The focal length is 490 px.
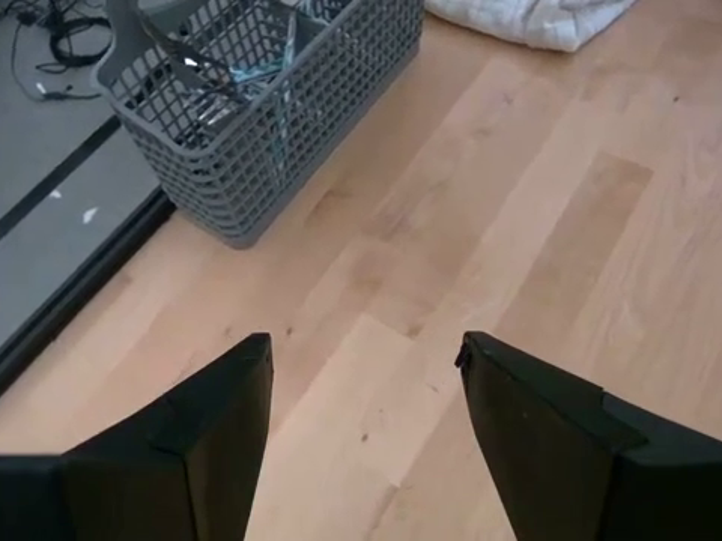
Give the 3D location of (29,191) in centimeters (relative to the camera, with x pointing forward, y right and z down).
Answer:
(153.3, -110.9, -26.5)

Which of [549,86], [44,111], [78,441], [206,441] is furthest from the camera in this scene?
[44,111]

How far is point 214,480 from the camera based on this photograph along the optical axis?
0.071m

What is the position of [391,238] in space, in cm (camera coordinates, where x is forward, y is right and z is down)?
(43.0, 2.6, -2.8)

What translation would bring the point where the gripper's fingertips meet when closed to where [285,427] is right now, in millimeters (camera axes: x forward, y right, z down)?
(247, -58, 96)

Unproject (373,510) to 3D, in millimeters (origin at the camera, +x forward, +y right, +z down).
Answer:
(329, 8, 163)

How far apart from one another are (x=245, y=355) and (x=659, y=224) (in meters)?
0.435

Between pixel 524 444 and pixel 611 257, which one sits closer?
pixel 524 444

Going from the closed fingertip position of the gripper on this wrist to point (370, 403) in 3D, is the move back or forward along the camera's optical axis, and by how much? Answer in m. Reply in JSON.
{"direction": "forward", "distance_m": 0.253}

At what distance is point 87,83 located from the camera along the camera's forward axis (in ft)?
5.746

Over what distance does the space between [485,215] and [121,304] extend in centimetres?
32.8

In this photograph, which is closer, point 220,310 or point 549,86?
point 220,310

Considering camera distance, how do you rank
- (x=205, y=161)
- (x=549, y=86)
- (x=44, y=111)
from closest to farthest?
(x=205, y=161), (x=549, y=86), (x=44, y=111)

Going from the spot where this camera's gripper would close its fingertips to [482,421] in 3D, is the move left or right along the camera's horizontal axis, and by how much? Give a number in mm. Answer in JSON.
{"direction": "right", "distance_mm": 22}

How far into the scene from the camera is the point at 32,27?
1.927 m

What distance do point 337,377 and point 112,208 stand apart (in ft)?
4.541

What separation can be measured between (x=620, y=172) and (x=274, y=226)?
314mm

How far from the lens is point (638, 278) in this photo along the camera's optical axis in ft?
1.326

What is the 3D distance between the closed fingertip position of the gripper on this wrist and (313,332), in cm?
28.6

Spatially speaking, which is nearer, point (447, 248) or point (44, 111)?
point (447, 248)

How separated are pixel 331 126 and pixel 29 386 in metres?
0.340

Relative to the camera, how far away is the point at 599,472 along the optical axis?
65 millimetres

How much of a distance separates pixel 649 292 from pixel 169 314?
1.276 feet

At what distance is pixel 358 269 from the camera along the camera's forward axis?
417 mm

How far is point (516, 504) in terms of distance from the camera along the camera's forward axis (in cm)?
8.5

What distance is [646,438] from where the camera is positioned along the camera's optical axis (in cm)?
6.5

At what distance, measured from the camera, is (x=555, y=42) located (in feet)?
1.701
